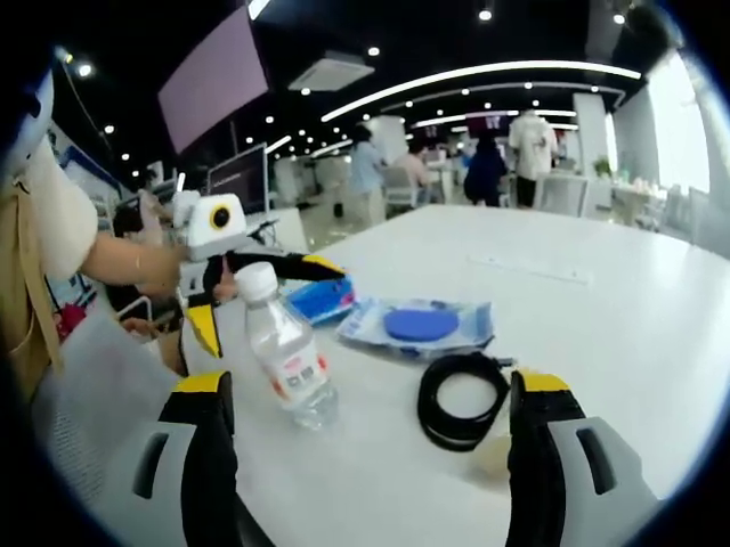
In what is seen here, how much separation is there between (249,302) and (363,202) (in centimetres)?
320.7

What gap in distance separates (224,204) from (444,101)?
20.349 ft

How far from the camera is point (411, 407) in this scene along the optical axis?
8.68 inches

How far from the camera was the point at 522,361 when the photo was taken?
0.23 meters

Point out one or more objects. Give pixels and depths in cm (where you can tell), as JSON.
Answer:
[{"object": "clear plastic water bottle", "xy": [288, 354]}, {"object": "blue disc", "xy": [420, 324], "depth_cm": 32.8}, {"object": "black coiled cable", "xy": [462, 399]}, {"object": "white bench", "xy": [593, 319]}]

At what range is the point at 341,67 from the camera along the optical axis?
2.31 meters

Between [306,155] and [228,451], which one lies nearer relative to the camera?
[228,451]

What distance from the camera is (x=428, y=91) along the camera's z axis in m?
4.12

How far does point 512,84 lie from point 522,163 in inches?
126.74

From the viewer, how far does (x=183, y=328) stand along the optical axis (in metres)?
0.43

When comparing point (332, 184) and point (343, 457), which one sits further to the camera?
point (332, 184)

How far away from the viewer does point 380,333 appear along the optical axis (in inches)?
13.27

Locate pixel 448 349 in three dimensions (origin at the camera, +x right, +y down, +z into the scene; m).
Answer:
(0.093, 0.096, 0.266)

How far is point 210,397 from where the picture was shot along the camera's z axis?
70 millimetres

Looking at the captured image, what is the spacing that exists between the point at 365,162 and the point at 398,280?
286.6cm

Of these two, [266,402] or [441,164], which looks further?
[441,164]

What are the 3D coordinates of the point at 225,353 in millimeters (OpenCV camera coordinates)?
(-247, 145, 341)

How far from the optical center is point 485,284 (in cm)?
41.7
